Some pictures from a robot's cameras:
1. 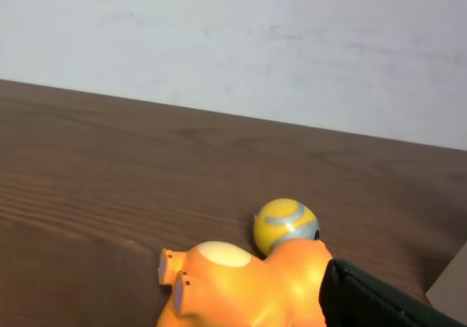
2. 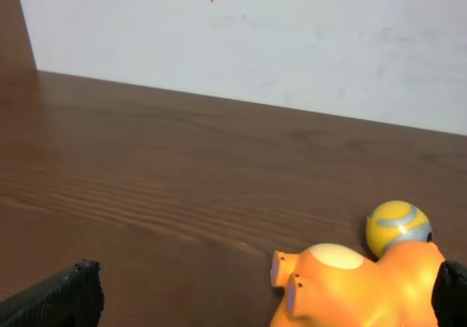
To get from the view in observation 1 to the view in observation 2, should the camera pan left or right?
left
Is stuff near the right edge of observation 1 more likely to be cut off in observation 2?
yes
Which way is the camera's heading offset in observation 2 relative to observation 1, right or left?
left
